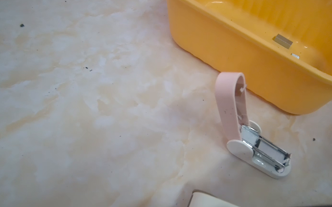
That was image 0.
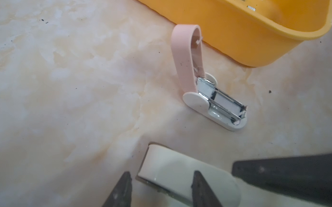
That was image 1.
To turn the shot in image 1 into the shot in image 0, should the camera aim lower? no
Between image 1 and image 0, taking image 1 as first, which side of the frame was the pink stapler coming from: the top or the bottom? the top
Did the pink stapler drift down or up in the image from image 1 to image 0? down
